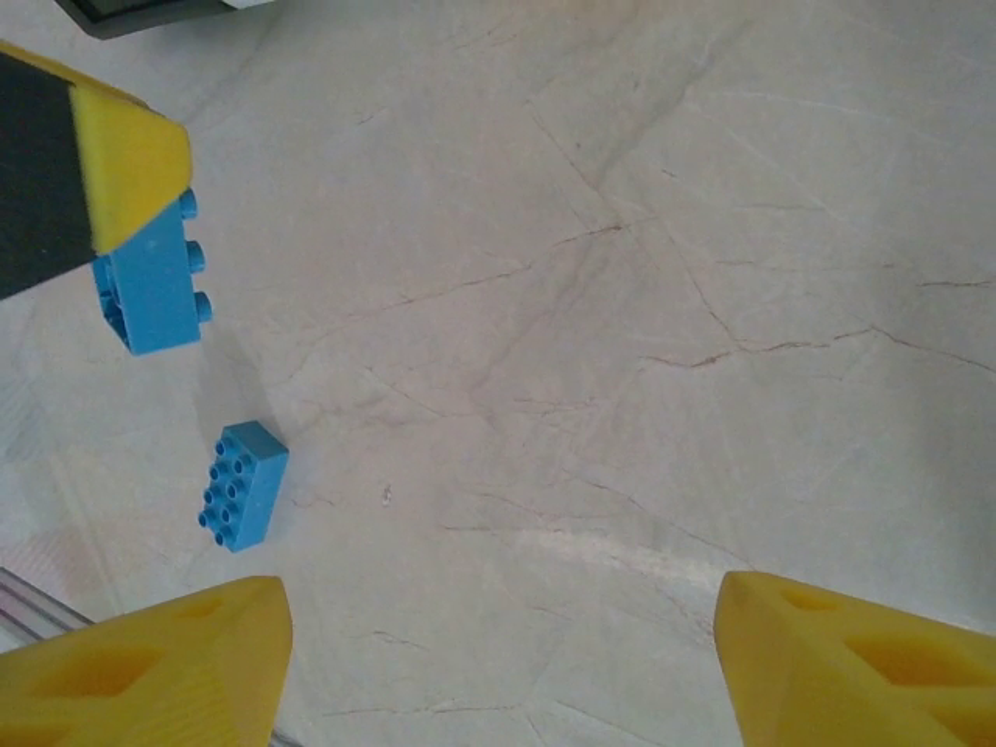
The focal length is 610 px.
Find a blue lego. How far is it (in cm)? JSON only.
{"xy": [150, 304], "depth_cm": 17.1}
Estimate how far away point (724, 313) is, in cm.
19.1
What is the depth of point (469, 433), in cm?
25.2
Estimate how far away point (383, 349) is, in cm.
27.2
